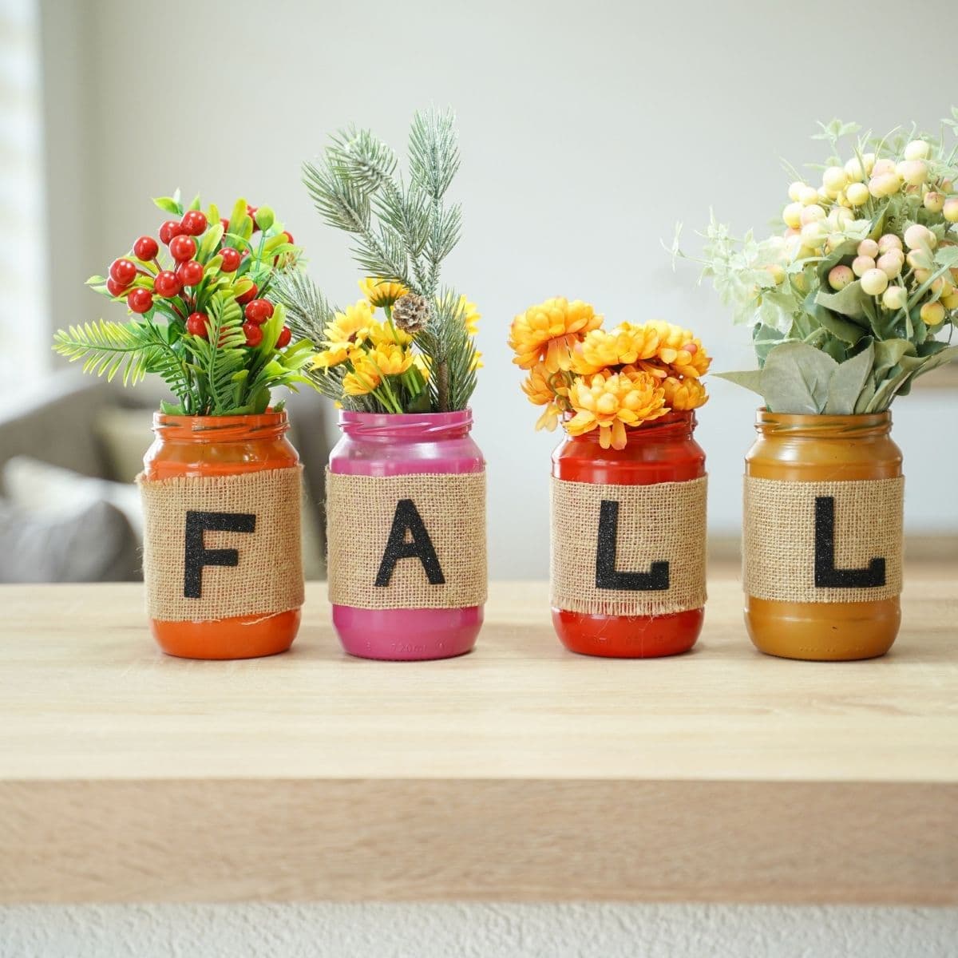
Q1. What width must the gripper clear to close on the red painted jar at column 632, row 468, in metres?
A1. 0.091 m

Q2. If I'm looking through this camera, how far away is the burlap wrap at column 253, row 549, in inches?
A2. 39.9 in

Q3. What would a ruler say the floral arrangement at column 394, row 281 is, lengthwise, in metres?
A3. 0.163 m

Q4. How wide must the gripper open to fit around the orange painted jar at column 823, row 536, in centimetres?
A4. 8.5 cm

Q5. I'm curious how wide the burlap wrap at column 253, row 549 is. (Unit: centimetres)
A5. 8.9 cm

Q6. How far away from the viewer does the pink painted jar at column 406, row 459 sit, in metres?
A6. 0.997 m

